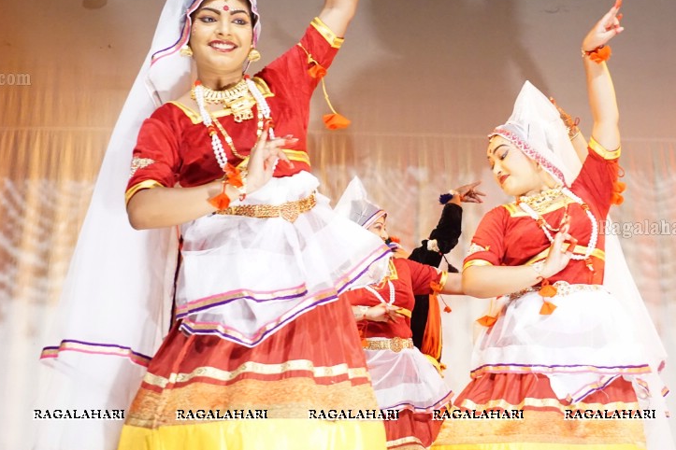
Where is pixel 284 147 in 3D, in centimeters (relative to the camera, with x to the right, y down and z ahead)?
(-14, -21, 241)

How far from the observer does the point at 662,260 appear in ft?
13.6

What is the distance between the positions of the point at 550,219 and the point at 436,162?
43.8 inches

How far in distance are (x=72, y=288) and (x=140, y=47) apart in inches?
74.8

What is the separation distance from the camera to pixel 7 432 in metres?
3.87

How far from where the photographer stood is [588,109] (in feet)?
13.7

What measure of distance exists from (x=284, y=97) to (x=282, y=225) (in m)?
0.41

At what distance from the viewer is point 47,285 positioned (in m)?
4.01

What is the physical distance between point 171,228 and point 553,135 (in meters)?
1.54

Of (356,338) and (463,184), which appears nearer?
(356,338)

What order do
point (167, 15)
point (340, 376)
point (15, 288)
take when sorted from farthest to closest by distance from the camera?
1. point (15, 288)
2. point (167, 15)
3. point (340, 376)

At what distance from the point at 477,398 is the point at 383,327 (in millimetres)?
633

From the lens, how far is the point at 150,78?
267 centimetres

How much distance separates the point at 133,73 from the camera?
412 centimetres

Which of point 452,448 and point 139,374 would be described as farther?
point 452,448

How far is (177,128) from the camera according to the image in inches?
96.5

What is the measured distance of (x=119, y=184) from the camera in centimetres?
257

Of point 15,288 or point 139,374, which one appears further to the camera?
point 15,288

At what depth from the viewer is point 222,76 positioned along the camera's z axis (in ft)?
8.45

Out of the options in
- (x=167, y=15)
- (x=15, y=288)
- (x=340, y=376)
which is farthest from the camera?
(x=15, y=288)

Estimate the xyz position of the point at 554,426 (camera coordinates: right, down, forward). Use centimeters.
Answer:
(69, 64, 288)

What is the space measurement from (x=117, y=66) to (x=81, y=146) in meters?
0.39

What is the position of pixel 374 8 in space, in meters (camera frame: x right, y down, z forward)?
(0.17, -1.02, 4.27)
